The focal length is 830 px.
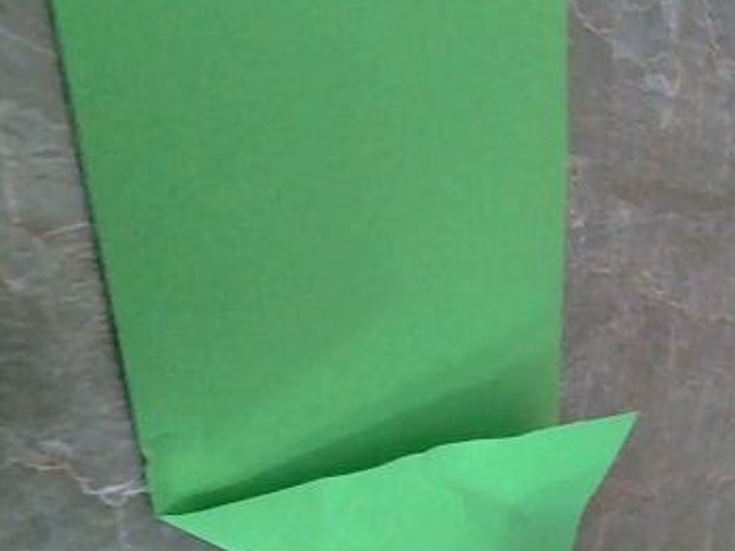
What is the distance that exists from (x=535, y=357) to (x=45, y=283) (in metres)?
0.111

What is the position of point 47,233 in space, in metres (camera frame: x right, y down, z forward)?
(-0.041, -0.005, 0.112)

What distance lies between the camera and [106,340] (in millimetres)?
119

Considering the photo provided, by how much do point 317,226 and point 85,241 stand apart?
39 millimetres

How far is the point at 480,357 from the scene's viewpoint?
0.174 meters

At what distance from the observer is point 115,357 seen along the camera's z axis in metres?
0.120

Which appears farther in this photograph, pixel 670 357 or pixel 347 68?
pixel 670 357

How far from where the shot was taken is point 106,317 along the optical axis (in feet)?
0.390

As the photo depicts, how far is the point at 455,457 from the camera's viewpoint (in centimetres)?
16.5

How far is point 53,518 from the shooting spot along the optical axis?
0.383ft

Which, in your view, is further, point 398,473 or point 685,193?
point 685,193

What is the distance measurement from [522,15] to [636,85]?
0.048 m

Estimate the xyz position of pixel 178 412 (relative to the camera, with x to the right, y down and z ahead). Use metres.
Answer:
(-0.028, 0.021, 0.128)

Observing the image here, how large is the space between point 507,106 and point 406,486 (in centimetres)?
7.9

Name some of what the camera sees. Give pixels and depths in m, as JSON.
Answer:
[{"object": "narrow rectangle", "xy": [324, 155], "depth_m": 0.140}]

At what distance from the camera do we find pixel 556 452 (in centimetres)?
18.2

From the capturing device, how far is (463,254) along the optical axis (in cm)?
16.6
